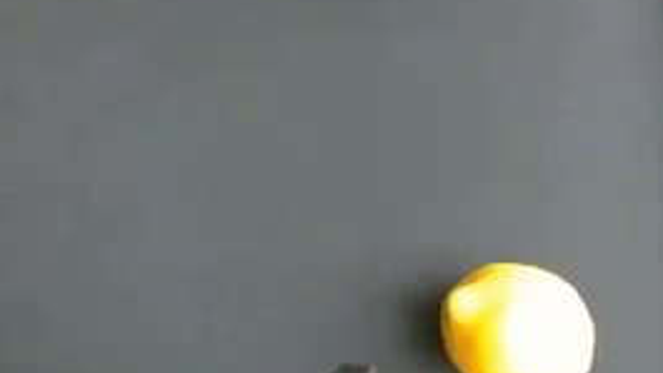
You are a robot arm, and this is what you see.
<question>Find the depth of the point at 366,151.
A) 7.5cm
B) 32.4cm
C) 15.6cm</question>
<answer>B</answer>
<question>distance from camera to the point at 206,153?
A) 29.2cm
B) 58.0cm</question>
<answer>A</answer>
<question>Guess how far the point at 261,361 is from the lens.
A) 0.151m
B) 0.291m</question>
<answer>B</answer>
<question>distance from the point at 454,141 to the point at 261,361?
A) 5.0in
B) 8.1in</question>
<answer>A</answer>
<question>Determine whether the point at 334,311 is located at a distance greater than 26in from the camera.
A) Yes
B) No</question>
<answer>B</answer>
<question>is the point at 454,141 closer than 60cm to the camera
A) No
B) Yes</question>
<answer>B</answer>
